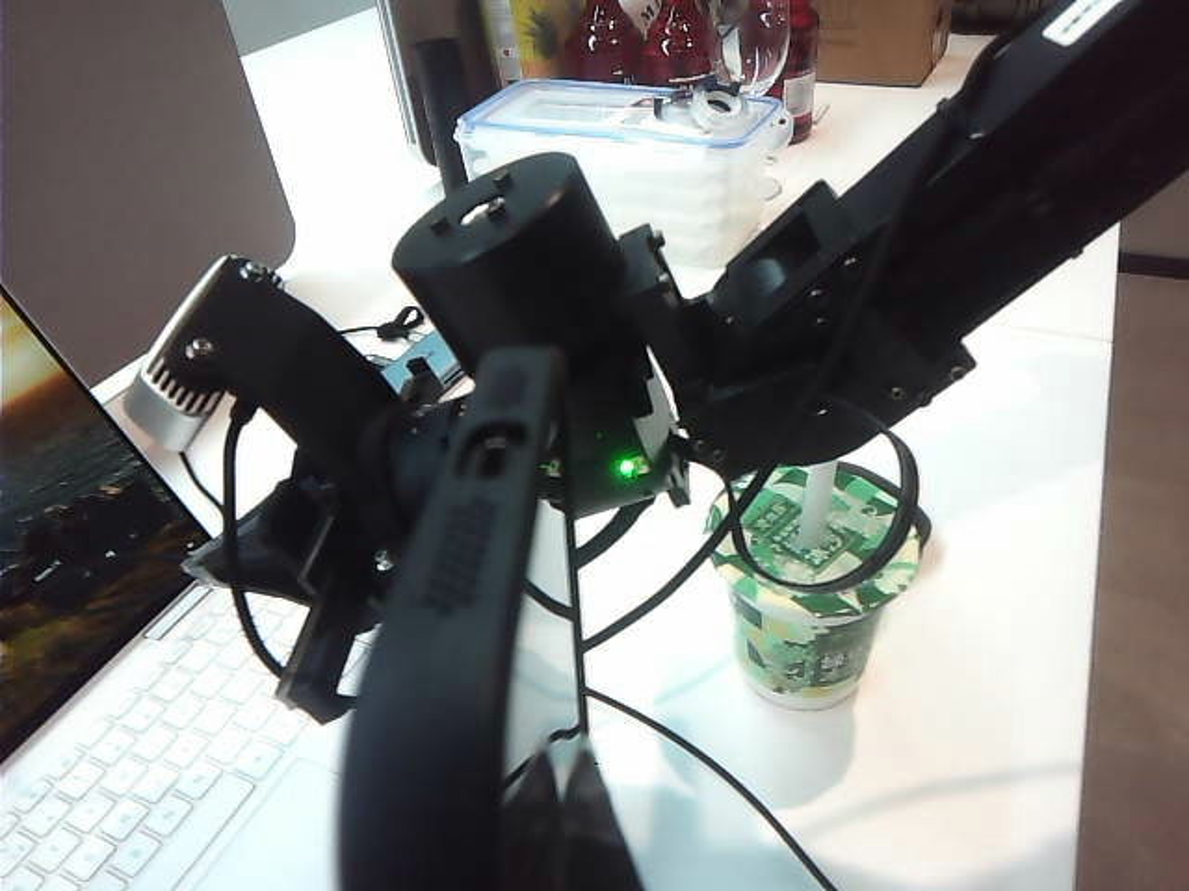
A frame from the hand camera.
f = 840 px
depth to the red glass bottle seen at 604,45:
0.916 metres
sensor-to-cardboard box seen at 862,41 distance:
1.110 metres
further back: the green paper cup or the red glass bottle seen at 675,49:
The red glass bottle
